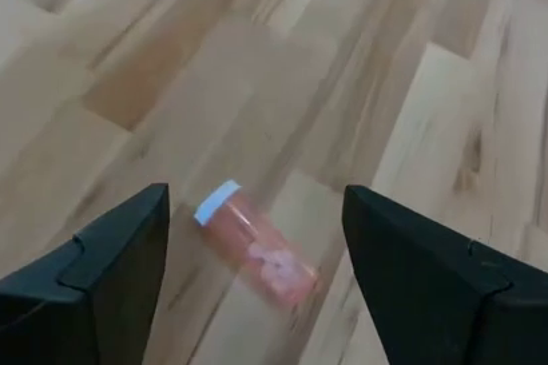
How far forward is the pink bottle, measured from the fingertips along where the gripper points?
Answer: approximately 3.6 inches
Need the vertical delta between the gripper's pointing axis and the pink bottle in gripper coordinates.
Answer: down: 2.8 inches
